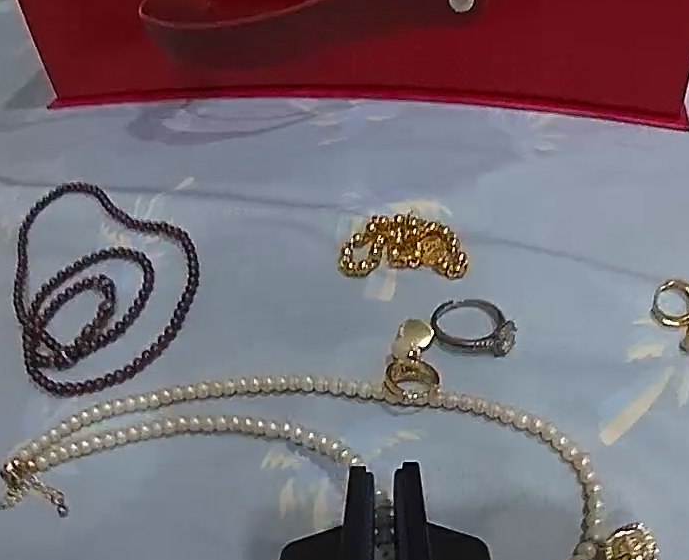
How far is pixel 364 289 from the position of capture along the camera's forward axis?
187mm

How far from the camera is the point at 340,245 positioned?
0.662ft

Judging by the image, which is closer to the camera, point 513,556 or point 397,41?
point 513,556

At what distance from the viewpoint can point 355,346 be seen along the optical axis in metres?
0.173

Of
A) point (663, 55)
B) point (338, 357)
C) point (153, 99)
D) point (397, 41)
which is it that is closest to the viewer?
point (338, 357)

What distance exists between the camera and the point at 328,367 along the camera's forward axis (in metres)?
0.169

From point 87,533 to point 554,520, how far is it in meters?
0.118

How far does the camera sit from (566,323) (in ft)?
0.551

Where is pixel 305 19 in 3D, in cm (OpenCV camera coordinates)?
(-1.6, -9.8, 21.8)

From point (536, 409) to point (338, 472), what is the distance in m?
0.053

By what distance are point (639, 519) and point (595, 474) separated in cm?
1.6

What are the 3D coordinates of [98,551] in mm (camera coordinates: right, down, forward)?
(-64, 68, 139)

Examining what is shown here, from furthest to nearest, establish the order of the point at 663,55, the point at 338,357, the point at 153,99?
the point at 153,99, the point at 663,55, the point at 338,357

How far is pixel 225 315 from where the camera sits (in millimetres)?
188

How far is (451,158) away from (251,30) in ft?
0.293

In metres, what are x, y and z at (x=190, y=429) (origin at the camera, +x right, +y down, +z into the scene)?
(-0.042, 0.040, 0.161)

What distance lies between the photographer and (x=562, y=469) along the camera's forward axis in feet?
0.452

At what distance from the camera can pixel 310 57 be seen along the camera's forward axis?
0.262 metres

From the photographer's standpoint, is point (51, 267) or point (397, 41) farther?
point (397, 41)

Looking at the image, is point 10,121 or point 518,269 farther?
point 10,121

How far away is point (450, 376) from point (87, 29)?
0.818ft

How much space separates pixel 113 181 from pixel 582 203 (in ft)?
0.611

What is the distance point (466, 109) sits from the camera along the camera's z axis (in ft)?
0.823
